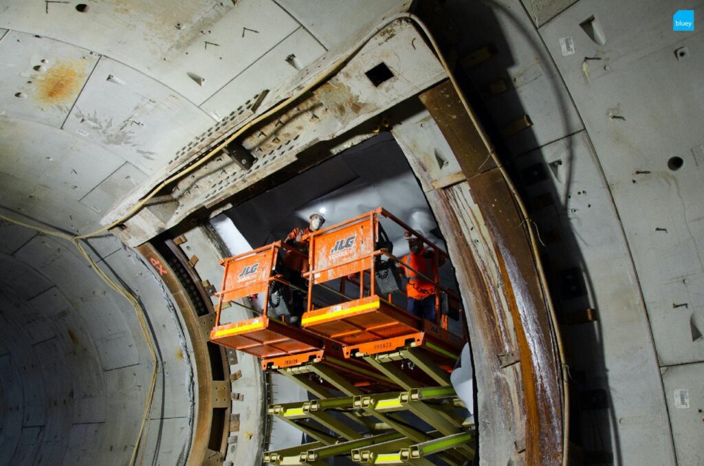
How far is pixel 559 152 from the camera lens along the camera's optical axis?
4.17 m

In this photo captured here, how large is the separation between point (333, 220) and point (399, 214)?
0.90 meters

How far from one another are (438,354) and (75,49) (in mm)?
4873

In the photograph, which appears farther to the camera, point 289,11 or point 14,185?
point 14,185

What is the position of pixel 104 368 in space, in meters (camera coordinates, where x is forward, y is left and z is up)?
(9.91, 4.45, -2.42)

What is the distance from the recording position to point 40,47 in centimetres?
523

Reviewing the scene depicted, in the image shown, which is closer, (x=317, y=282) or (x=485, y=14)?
(x=485, y=14)

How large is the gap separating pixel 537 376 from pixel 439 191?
5.45ft

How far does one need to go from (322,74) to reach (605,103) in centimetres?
217

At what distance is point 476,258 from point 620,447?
1.69 meters

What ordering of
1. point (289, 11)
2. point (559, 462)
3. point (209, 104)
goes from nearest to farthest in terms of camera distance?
point (559, 462)
point (289, 11)
point (209, 104)

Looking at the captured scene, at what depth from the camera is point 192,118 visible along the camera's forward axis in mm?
5824

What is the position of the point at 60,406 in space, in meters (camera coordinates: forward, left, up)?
(10.84, 5.73, -3.41)

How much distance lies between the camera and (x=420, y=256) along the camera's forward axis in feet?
21.1

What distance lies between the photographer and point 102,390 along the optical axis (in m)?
10.1

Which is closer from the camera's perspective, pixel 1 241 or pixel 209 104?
pixel 209 104

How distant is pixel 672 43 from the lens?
11.7 ft

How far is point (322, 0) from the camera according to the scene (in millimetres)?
4410

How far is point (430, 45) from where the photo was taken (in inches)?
157

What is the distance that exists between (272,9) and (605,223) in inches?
123

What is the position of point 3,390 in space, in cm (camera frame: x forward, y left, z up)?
(1204, 760, -344)

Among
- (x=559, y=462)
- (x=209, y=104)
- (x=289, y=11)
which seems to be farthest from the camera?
(x=209, y=104)

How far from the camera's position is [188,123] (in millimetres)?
5898
